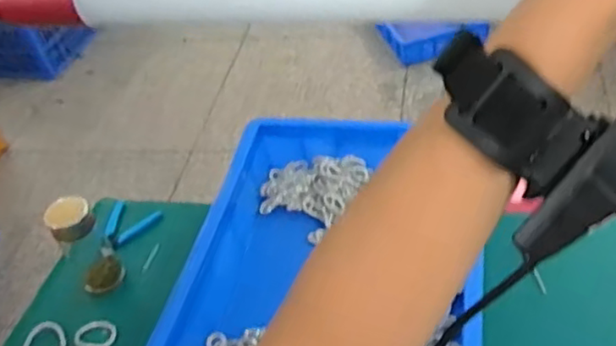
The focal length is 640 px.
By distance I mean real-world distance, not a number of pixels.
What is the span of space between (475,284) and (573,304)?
0.590 feet

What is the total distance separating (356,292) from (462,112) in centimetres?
7.9

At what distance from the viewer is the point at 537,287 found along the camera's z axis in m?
0.858

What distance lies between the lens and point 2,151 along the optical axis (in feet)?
8.198

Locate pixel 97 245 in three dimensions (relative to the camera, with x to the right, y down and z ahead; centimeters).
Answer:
(-32.6, 11.9, 106.4)

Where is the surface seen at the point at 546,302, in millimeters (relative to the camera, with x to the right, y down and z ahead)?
(330, 180, 846)

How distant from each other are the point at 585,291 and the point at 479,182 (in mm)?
698

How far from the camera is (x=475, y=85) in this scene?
230mm

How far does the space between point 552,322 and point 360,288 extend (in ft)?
2.231

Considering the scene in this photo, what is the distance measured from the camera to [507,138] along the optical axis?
232 mm

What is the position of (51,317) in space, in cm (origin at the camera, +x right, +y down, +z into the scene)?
(-38.0, 22.2, 101.1)

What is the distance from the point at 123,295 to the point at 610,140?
0.926 m

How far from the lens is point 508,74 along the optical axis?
223 millimetres

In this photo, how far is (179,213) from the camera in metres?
1.095

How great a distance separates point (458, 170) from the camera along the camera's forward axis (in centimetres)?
23.6

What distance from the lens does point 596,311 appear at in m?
0.819

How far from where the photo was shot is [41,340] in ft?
3.181
